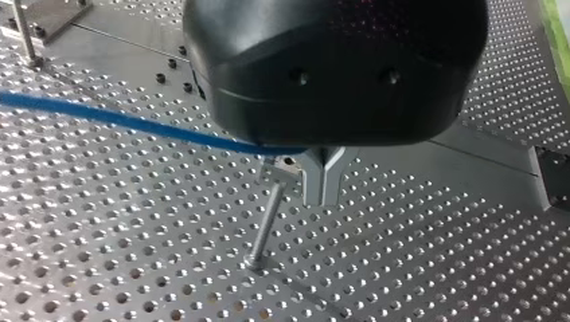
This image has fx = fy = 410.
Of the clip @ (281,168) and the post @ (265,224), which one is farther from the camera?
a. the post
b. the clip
a.
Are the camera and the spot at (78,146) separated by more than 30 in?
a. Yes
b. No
b.
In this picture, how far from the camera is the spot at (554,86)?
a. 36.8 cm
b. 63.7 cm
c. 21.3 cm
b.
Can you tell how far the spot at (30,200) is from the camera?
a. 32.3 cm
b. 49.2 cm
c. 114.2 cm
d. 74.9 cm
a.
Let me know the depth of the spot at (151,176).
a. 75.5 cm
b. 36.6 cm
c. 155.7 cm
b.
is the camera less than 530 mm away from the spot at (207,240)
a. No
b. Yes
b.
